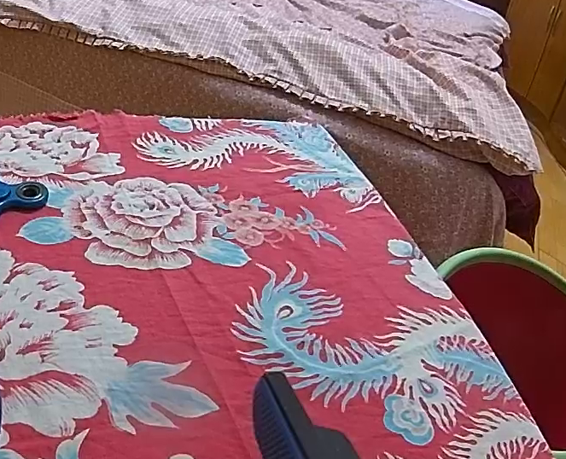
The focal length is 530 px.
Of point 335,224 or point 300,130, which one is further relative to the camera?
point 300,130

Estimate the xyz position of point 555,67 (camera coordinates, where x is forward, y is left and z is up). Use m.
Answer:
(2.505, -1.545, 0.851)

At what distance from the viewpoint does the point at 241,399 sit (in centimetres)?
28.6

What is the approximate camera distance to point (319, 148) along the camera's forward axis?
55.0cm

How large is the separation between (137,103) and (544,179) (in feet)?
6.266

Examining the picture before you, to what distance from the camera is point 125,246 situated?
0.357 meters

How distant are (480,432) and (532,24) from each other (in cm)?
291.5

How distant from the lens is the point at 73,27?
979mm

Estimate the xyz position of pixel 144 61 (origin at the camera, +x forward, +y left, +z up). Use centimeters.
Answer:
(94.9, 25.3, 32.7)

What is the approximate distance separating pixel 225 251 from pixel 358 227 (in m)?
0.130

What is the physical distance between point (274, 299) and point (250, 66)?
0.671m

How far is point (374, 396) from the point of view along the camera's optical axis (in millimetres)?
313

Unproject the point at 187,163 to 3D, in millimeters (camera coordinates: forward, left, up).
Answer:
(463, 85, 60)

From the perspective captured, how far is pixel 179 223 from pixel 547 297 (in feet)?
1.329

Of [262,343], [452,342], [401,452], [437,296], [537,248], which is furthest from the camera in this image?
[537,248]

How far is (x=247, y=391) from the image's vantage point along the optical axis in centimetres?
29.1

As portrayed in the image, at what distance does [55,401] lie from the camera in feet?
0.817

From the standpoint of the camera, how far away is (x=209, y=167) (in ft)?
1.529

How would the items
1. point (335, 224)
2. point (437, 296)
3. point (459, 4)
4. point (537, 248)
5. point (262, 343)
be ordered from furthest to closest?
point (459, 4) > point (537, 248) > point (335, 224) > point (437, 296) > point (262, 343)

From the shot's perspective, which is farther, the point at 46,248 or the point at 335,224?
the point at 335,224

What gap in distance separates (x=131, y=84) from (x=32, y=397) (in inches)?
32.87

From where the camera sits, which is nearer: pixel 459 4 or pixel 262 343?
pixel 262 343

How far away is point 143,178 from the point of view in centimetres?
42.6
